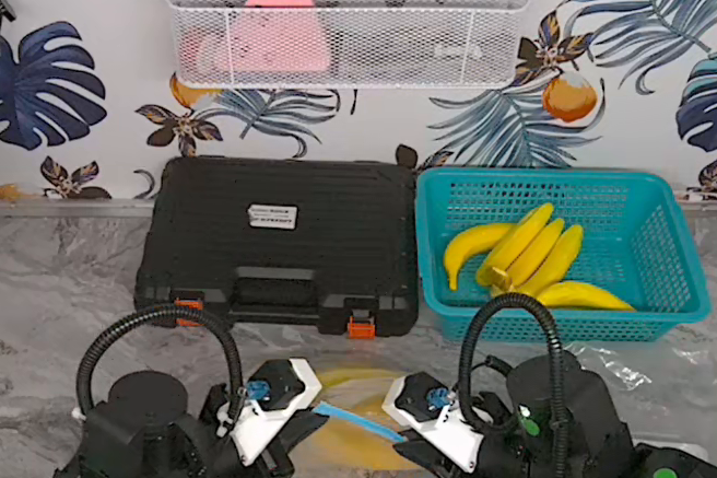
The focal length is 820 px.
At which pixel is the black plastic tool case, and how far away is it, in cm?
(263, 243), 110.0 cm
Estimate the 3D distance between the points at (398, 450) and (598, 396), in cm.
23.7
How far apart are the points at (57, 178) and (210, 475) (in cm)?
76.2
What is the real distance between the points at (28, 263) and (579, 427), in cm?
86.3
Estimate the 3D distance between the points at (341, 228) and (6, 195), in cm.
55.0
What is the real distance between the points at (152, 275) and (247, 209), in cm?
16.6
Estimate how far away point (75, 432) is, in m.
1.001
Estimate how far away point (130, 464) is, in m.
0.571
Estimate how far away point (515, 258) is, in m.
1.132
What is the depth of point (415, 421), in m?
0.662
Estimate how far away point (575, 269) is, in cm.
115.4
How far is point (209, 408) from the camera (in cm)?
70.5
